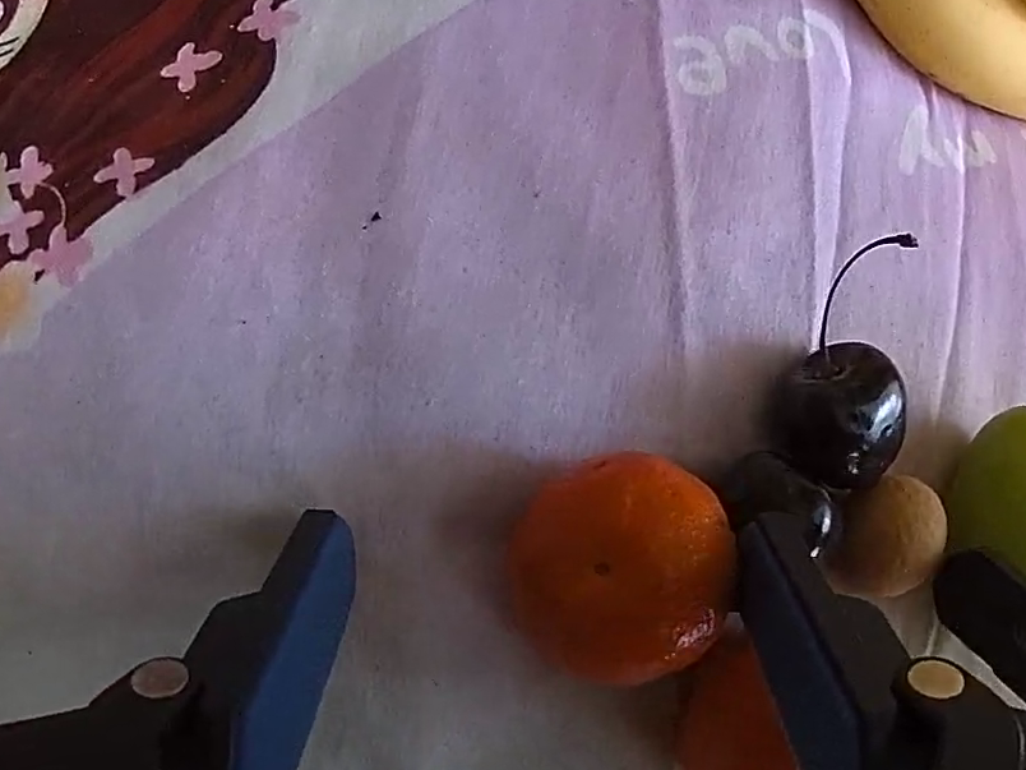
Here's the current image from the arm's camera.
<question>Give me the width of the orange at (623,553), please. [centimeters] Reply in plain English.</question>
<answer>My estimate is 3.6 centimeters.</answer>
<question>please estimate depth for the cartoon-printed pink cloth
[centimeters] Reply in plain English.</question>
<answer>Looks like 11.9 centimeters.</answer>
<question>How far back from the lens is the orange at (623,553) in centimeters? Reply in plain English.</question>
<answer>11.3 centimeters from the camera.</answer>
